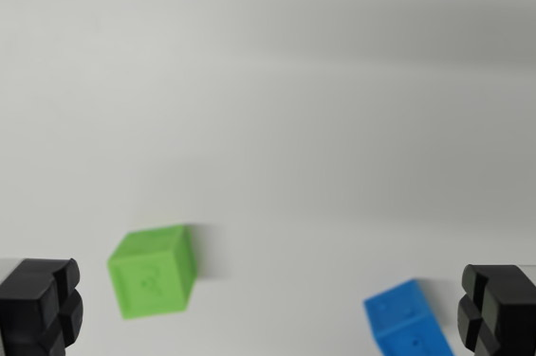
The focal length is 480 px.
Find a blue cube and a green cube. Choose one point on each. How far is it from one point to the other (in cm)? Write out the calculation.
Blue cube: pixel (408, 329), depth ≈ 40.5 cm
Green cube: pixel (151, 270), depth ≈ 38.9 cm
Offset in the image plane ≈ 21.8 cm
Depth offset = 40.5 - 38.9 = 1.6 cm
Distance = √(offset in the image plane² + depth offset²) = √(21.8² + 1.6²) = 21.9 cm
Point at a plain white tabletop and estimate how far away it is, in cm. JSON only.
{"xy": [273, 90], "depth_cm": 40.0}
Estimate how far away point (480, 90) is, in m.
0.397
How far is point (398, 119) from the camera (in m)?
0.405
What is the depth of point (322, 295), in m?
0.451
